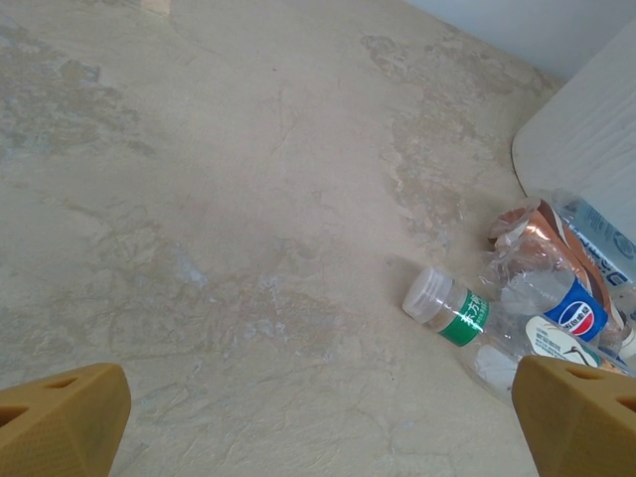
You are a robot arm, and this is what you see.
teleop check: sideways distance from claw to the crumpled brown-orange bottle at (532, 224) in centimetres?
right 17.8
Say which of the blue-labelled bottle at (576, 318) and the white-capped bottle at (452, 310) is closer to the gripper's fingertips.
white-capped bottle
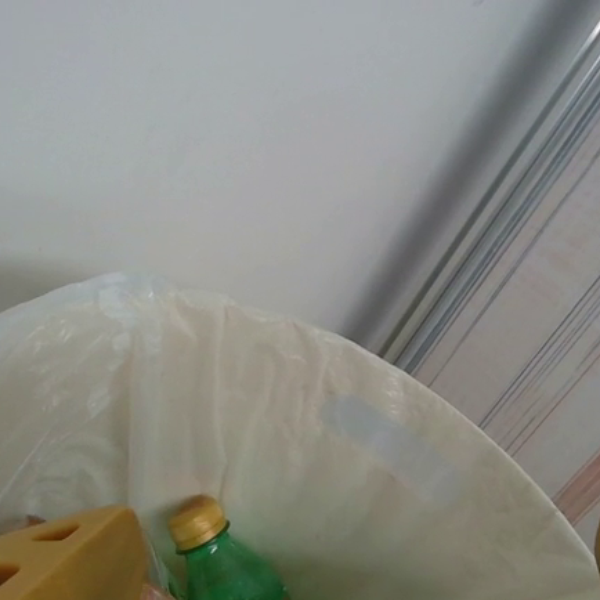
teleop check: sideways distance from claw to the liner at (380, 456) in centimetres?
right 0.9
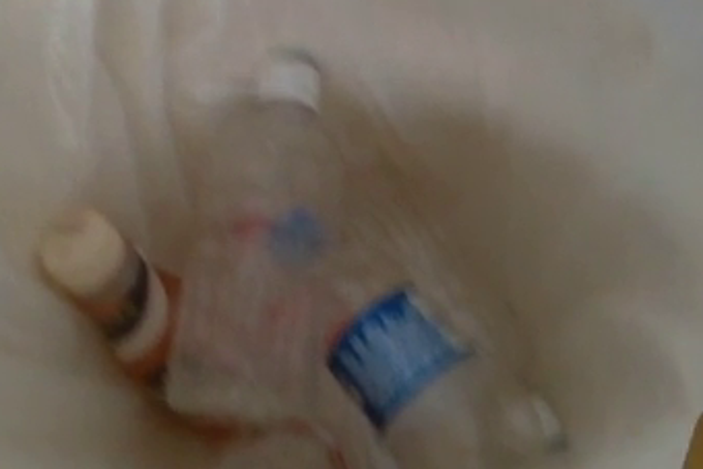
teleop check: sideways distance from claw to the blue label in centimetres?
right 4.8
